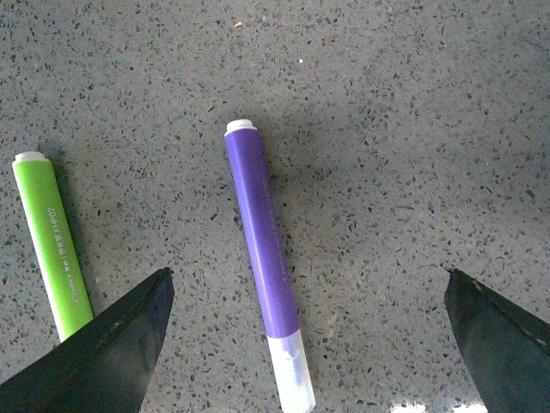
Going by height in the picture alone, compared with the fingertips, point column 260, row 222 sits higher.
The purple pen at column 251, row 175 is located 6 centimetres from the end effector's fingertips.
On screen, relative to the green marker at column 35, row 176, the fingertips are lower.
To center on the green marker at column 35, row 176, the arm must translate left.
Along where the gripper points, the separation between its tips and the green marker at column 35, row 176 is 7 centimetres.
